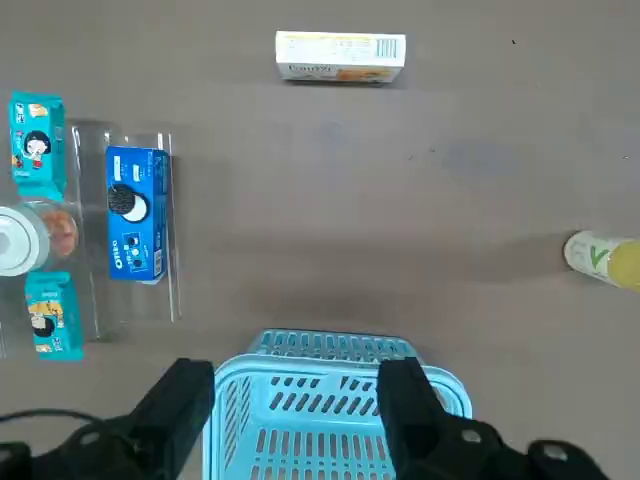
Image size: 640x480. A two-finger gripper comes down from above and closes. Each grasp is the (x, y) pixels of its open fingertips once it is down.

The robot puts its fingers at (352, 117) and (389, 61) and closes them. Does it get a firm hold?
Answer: No

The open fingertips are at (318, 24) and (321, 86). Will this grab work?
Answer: Yes

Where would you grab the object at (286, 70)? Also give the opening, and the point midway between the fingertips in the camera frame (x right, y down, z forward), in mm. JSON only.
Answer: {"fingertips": [[336, 25], [337, 86]], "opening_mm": 74, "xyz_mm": [18, -239, 490]}

